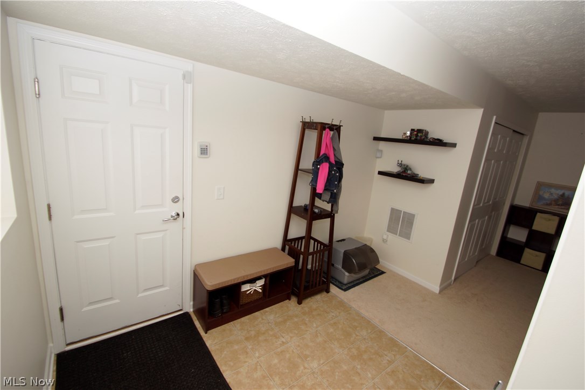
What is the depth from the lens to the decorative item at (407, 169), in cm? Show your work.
Edge pixels: (397, 167), (419, 174)
Real size parallel to the image plane ≈ 28.4 cm
Size in the image = √((419 - 397)² + (174 - 167)²) = 23 px
Focal length ≈ 240 px
Depth = focal length · real size / size in the image = 240 · 28.4 / 23 = 296.3 cm
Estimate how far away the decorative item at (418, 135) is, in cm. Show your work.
Edge pixels: (408, 133), (428, 135)
Real size parallel to the image plane ≈ 23.8 cm
Size in the image = √((428 - 408)² + (135 - 133)²) = 20 px
Depth = focal length · real size / size in the image = 240 · 23.8 / 20 = 285.6 cm
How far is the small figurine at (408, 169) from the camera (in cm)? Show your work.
Edge pixels: (397, 162), (420, 176)
Real size parallel to the image plane ≈ 33.9 cm
Size in the image = √((420 - 397)² + (176 - 162)²) = 27 px
Depth = focal length · real size / size in the image = 240 · 33.9 / 27 = 301.3 cm
